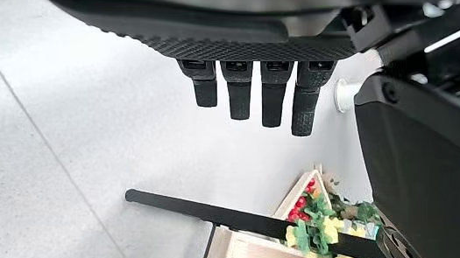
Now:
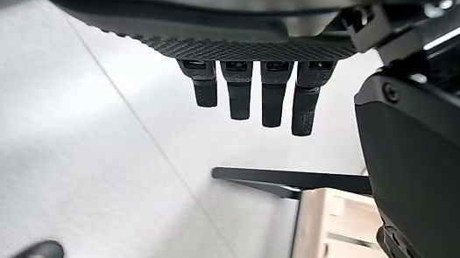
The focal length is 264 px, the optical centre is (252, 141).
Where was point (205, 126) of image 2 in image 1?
[124, 144]
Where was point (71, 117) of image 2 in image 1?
out of view
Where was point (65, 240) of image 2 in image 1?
out of view
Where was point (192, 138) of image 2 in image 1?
[106, 157]
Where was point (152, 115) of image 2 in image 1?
[59, 130]
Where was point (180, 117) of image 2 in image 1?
[93, 133]
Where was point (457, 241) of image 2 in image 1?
on the gripper
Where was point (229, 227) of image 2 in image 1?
[139, 254]
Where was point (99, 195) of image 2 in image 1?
out of view
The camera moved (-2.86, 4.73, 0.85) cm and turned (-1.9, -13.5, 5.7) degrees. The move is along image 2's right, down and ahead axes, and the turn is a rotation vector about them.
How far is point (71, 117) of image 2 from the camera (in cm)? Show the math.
Match in image 1: out of view, so can't triangulate
Depth by eye ≈ 49.5 cm
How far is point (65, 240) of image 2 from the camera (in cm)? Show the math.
Match in image 1: out of view, so can't triangulate
Depth by eye ≈ 48.7 cm
